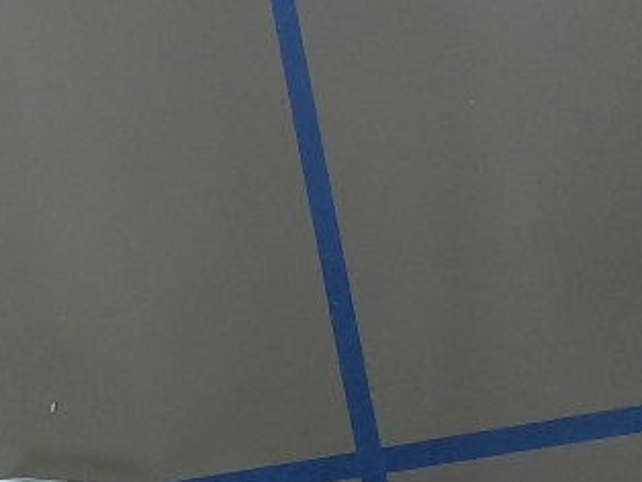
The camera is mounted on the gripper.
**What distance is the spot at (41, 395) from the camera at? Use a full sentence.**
As far as I can tell, the spot at (41, 395) is 39.0 centimeters from the camera.

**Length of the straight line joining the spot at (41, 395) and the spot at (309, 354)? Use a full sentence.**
Measured in 3D, the distance from the spot at (41, 395) to the spot at (309, 354) is 11.4 centimeters.

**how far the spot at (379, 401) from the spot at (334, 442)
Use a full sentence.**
The spot at (379, 401) and the spot at (334, 442) sit about 2.4 centimeters from each other.

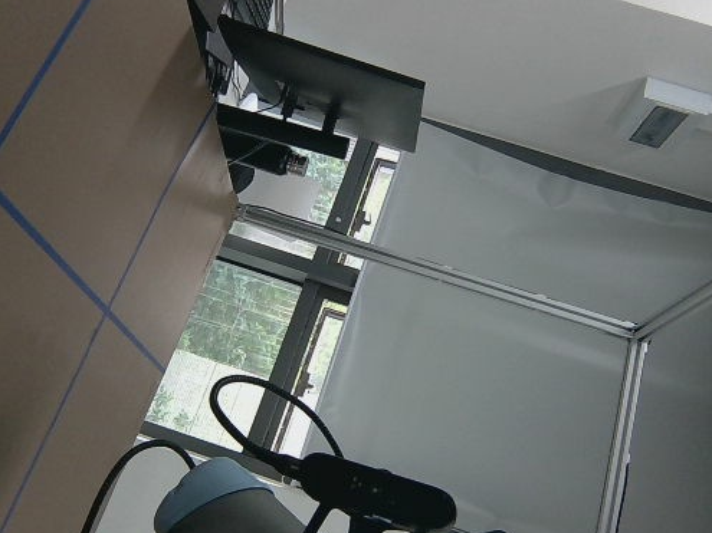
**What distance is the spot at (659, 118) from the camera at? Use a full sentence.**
As far as I can tell, the spot at (659, 118) is 250.4 centimeters from the camera.

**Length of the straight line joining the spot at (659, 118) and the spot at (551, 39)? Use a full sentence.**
Measured in 3D, the distance from the spot at (659, 118) to the spot at (551, 39) is 51.3 centimeters.

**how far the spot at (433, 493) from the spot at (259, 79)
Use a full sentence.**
The spot at (433, 493) and the spot at (259, 79) sit about 95.8 centimeters from each other.

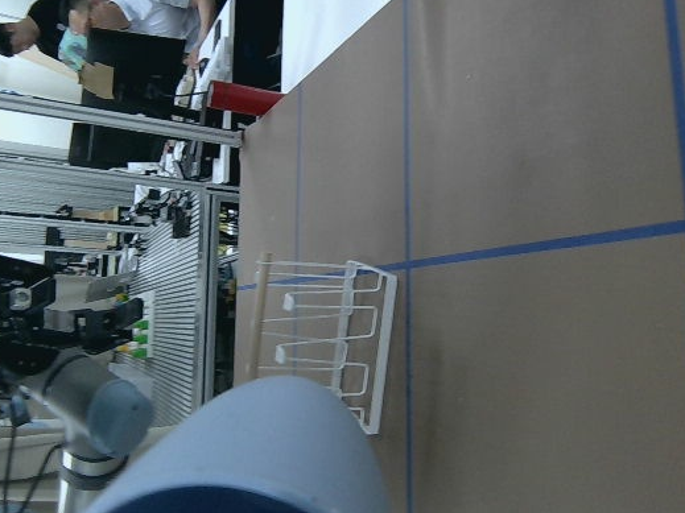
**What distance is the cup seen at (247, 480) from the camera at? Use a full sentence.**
As far as I can tell, the cup seen at (247, 480) is 12.0 centimeters from the camera.

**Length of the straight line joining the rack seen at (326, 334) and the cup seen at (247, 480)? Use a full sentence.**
Measured in 3D, the distance from the rack seen at (326, 334) to the cup seen at (247, 480) is 92.4 centimeters.

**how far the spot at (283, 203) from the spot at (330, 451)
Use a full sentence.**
The spot at (283, 203) and the spot at (330, 451) sit about 114.4 centimeters from each other.

